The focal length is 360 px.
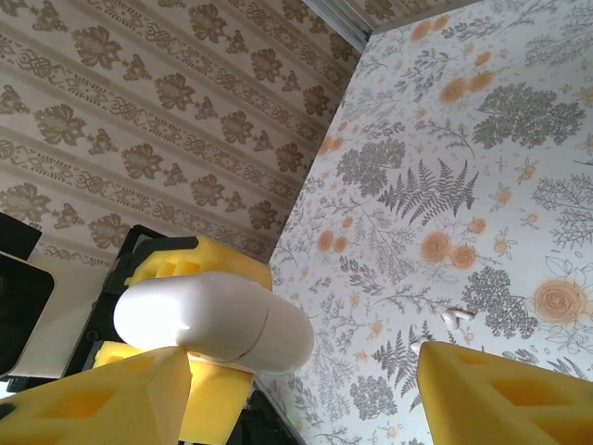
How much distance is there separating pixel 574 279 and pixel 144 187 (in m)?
0.65

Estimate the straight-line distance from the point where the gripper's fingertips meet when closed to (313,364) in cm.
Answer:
48.8

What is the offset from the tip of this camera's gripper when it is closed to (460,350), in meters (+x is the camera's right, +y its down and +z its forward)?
(0.036, -0.006, -0.009)

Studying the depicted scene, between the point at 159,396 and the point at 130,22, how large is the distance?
69.6 cm

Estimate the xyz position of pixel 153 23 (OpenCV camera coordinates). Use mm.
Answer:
(-253, -345, 622)

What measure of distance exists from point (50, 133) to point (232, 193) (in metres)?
0.33

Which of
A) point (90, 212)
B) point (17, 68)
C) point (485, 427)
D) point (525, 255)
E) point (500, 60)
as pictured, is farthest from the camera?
point (90, 212)

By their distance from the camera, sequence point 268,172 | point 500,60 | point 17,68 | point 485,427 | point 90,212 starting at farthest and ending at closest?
point 268,172, point 90,212, point 17,68, point 500,60, point 485,427

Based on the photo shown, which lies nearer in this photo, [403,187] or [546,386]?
[546,386]

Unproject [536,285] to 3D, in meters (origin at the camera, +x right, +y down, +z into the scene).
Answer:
(0.233, 0.062, 0.351)

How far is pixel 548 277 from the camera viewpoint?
1.135 ft

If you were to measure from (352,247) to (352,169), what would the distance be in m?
0.15

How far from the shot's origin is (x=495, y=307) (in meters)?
0.38

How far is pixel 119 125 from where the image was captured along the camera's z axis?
2.072 ft

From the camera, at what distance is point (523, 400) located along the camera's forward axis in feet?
0.24

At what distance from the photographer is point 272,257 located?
749 mm

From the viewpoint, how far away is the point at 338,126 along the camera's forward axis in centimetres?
73.1

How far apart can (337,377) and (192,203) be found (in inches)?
16.96

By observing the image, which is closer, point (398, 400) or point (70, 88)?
point (398, 400)

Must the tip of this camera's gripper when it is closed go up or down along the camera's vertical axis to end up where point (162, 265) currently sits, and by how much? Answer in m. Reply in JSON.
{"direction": "up", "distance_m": 0.018}

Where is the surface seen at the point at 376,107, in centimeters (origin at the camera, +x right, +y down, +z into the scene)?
(14.1, -20.9, 65.6)

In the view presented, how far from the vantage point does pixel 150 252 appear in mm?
150

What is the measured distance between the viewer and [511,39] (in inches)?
18.77

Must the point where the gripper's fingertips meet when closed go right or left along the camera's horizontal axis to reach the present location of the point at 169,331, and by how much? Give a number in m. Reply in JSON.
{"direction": "left", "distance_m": 0.035}

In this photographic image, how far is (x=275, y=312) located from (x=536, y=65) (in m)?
0.50

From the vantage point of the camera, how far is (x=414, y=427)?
395 mm

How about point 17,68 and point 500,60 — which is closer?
point 500,60
